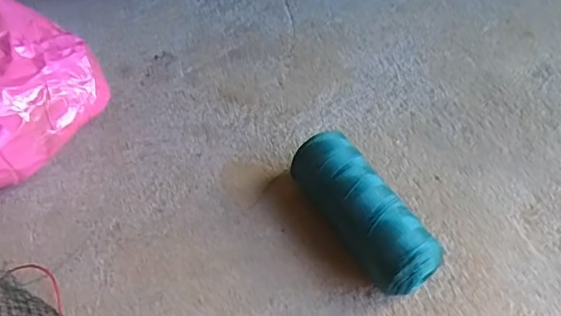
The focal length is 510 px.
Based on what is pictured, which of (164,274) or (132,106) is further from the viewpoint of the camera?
(132,106)

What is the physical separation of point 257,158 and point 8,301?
0.278 m

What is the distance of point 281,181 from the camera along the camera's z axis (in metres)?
0.542

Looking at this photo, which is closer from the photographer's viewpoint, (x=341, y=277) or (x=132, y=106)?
(x=341, y=277)

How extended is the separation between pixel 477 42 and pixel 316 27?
213mm

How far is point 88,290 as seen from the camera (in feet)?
1.594

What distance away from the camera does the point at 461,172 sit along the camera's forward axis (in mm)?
549

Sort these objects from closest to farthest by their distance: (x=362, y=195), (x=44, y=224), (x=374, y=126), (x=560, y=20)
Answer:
(x=362, y=195), (x=44, y=224), (x=374, y=126), (x=560, y=20)

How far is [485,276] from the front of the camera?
0.479 meters

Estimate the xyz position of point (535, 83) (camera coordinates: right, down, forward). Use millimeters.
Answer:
(311, -90, 622)

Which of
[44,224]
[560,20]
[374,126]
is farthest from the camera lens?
[560,20]

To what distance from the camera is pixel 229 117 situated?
61.1cm

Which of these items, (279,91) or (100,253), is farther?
(279,91)

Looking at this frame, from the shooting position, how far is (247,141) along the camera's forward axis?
0.581 meters

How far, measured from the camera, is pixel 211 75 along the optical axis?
2.184 ft

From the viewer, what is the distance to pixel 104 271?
0.495m

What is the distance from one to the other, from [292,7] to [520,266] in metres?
0.460

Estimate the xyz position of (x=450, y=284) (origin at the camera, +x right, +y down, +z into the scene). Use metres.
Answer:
(0.158, 0.118, 0.474)

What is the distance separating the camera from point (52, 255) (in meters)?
0.503

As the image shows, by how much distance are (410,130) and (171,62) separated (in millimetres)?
326

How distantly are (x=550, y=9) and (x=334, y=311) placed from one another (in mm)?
530

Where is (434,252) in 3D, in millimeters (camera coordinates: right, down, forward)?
(132, 81, 435)
